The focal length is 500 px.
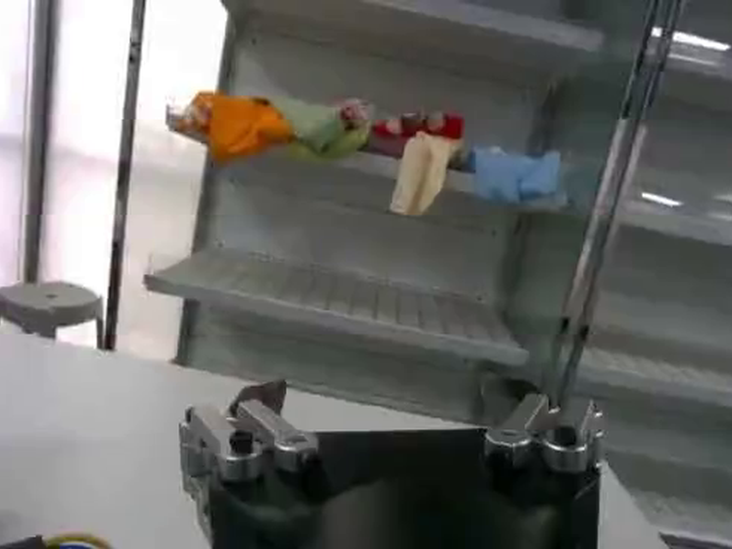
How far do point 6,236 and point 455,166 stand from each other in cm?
164.5

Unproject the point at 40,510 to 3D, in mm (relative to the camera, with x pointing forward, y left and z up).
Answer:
(341, 226, -164)

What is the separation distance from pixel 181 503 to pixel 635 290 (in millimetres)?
1382

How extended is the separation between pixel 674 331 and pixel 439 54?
105.8cm

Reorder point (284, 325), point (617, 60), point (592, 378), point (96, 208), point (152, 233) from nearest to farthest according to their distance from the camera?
point (617, 60) < point (592, 378) < point (152, 233) < point (284, 325) < point (96, 208)

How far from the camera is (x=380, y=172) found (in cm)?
107.5

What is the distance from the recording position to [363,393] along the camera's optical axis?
1526 mm

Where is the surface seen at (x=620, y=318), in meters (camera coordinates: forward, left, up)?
(1.410, -0.741, -0.127)

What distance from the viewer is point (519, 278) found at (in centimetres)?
138.6

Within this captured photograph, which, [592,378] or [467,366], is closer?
[592,378]

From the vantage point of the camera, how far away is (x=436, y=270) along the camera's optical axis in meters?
1.466

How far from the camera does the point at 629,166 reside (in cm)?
92.5

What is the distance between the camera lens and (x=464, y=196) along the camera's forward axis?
1.415 m

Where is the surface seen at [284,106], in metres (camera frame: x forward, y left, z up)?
(1.047, 0.172, 0.352)

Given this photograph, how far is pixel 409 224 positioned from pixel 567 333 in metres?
0.589

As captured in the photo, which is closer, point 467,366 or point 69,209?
point 467,366

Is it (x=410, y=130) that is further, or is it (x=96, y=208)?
(x=96, y=208)

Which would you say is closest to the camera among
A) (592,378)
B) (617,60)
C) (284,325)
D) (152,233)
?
(617,60)

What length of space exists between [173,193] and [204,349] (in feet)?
1.569

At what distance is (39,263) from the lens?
5.863ft

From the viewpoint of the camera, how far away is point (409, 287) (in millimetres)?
1480

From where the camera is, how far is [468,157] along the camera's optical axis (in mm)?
1094

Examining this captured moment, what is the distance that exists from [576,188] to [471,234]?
40.7cm
